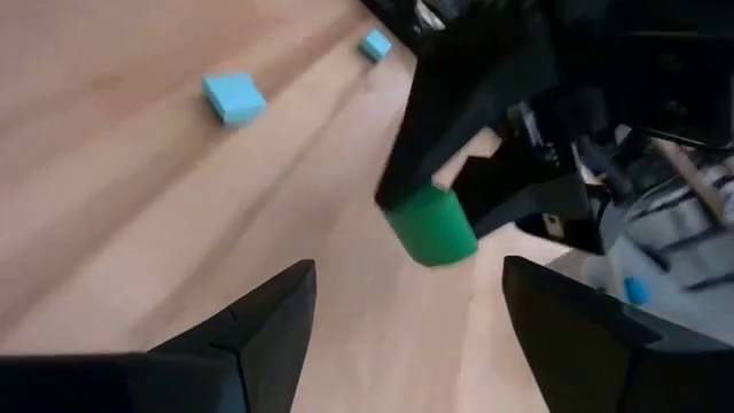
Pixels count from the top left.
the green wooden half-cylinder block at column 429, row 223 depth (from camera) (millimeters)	129
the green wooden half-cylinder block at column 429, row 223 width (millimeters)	25
